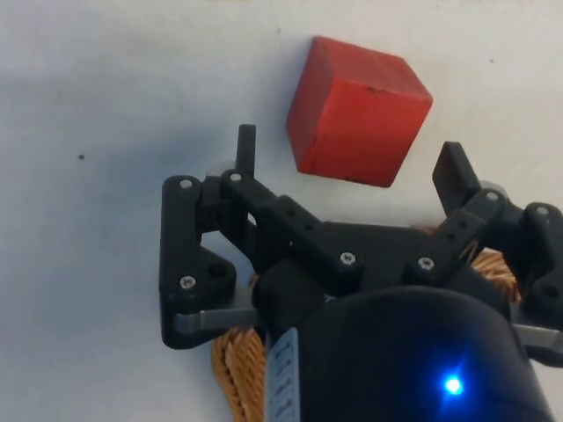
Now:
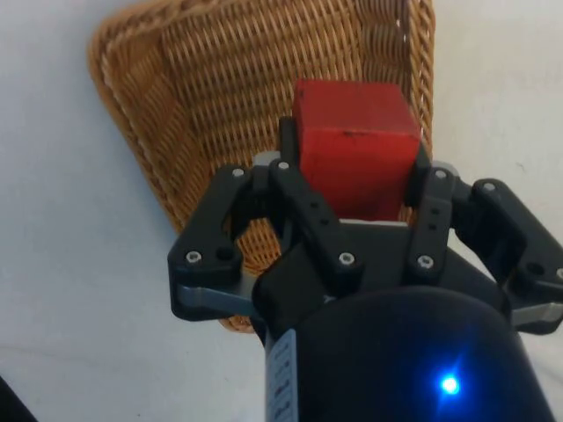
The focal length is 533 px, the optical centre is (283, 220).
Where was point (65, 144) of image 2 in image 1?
[142, 366]
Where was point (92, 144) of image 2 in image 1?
[169, 365]
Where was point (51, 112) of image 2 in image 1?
[135, 342]
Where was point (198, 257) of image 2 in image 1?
moved
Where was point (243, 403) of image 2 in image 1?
out of view
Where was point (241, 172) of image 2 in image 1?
moved
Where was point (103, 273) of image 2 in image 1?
out of view
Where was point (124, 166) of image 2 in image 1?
[195, 380]
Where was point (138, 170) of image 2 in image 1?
[208, 384]
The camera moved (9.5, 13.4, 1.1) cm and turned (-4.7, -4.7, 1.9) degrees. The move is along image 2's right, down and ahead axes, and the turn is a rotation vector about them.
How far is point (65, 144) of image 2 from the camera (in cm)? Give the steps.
Match in image 1: (142, 366)
Lens distortion: small
Corrected for the turn = (142, 366) rotated by (4.7, 4.7, -1.9) degrees = (194, 321)
Disparity in y = 321 - 144 = 177 px
Pixels from centre = 321 - 220 = 101 px
Depth = (focal length * move down - pixels from centre * move ahead) / disparity = (533 * 13.4 - 101 * 1.1) / 177 = (7142.2 - 111.1) / 177 = 7031.1 / 177 = 39.7 cm
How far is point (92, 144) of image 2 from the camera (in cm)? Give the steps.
Match in image 1: (169, 365)
Lens distortion: small
Corrected for the turn = (169, 365) rotated by (4.7, 4.7, -1.9) degrees = (220, 320)
Disparity in y = 320 - 144 = 176 px
Pixels from centre = 320 - 220 = 100 px
Depth = (focal length * move down - pixels from centre * move ahead) / disparity = (533 * 13.4 - 100 * 1.1) / 176 = (7142.2 - 110) / 176 = 7032.2 / 176 = 40.0 cm
